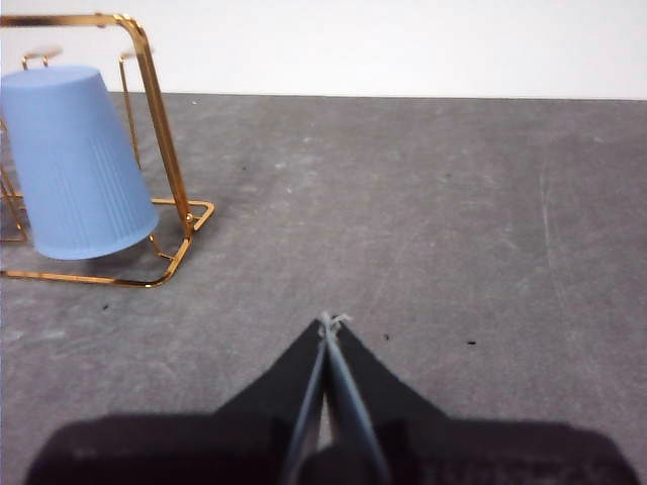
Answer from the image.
Input: Which is nearest the camera out of the spot at (57, 243) and the spot at (174, 412)?
Output: The spot at (174, 412).
Input: Check whether the distance from the camera to the spot at (429, 53) exceeds 40 centimetres.
Output: Yes.
Input: How far does the spot at (226, 321) lie from the point of view of this shot? No need to be exact. Write numbers in words.
Output: Thirty-one centimetres.
Input: Tell me the distance between the spot at (174, 412) and the spot at (6, 231). No need to be exact. Write numbers in words.
Output: Twenty-eight centimetres.
Input: Which sits in front relative to the camera, the spot at (75, 280) or the spot at (6, 231)?
Output: The spot at (75, 280).
Input: What's the depth to the spot at (382, 235)? No need to be exact. Write numbers in words.
Output: Thirty-nine centimetres.
Input: What's the spatial distance between the spot at (226, 321) and the spot at (57, 243)? No need to be exact. Write numbers in words.
Output: Twelve centimetres.
